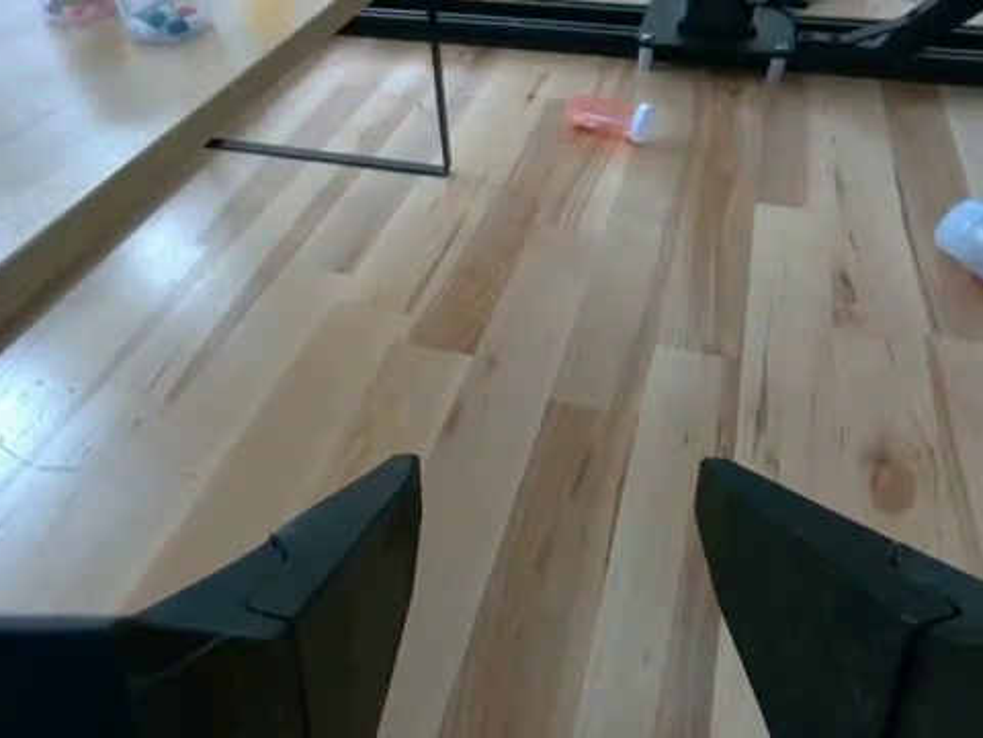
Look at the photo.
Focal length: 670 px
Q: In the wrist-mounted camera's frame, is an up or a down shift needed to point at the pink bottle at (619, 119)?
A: Up, as the camera sees it.
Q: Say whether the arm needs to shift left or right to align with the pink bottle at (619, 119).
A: The answer is right.
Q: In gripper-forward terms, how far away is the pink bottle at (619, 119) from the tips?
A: 417 mm from the fingertips.
